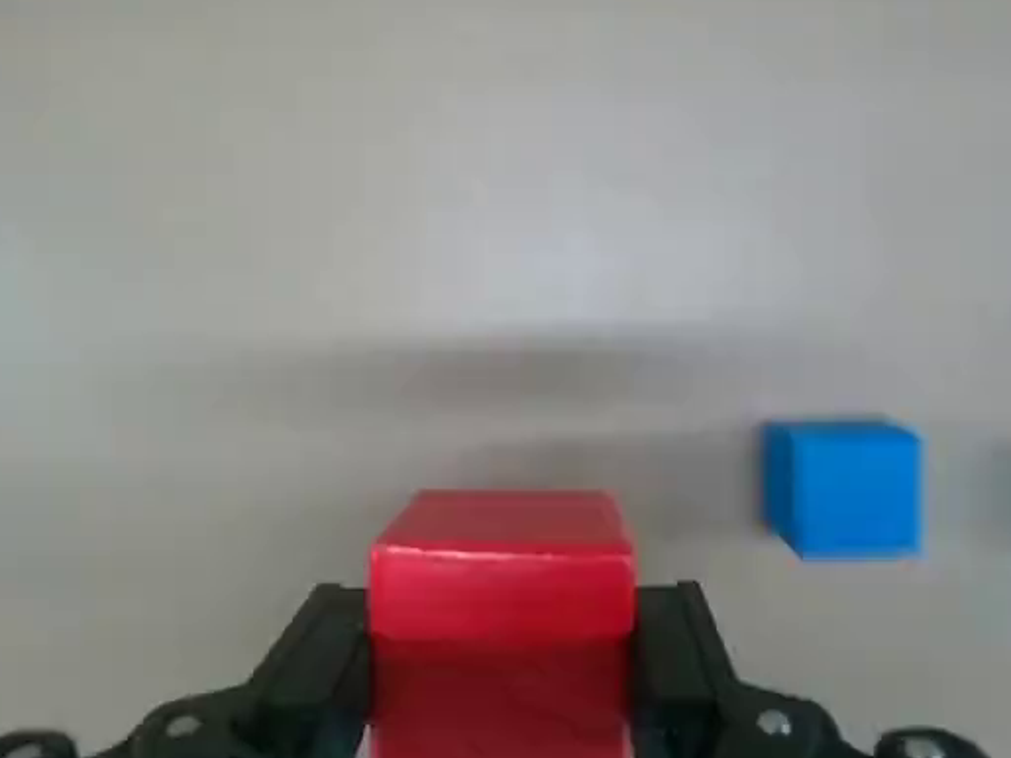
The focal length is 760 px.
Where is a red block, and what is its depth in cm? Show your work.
Location: (501, 635)
Edges: (372, 643), (627, 643)
Size in the image = 627 - 372 = 255 px
Physical size ≈ 4.2 cm
Distance = focal length × physical size / size in the image = 760 × 4.2 / 255 = 12.5 cm
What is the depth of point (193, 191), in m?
0.33
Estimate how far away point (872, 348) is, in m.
0.34
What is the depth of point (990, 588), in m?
0.35
